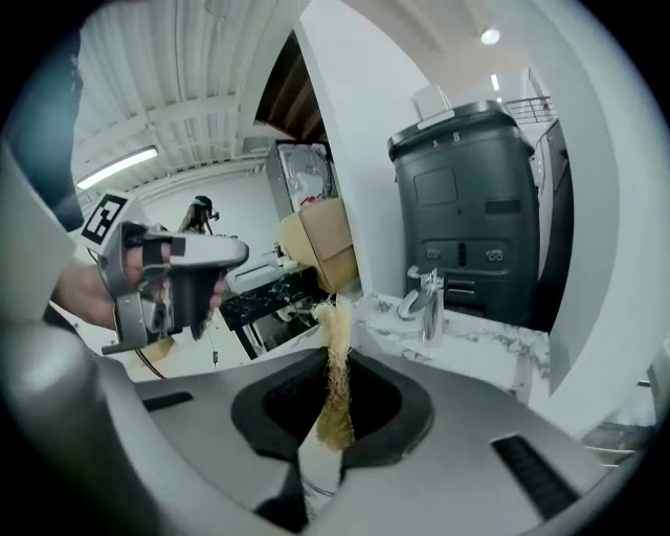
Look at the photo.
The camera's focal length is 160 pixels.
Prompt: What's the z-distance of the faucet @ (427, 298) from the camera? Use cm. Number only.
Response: 25.4

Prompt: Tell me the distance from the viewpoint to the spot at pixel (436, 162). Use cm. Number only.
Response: 43.7

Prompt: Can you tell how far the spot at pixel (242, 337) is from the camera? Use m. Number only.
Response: 0.663

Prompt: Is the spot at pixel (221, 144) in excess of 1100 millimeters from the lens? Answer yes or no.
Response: yes

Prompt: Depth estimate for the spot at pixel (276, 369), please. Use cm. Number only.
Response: 7.2

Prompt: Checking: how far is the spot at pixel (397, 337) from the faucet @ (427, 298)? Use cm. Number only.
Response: 13.3

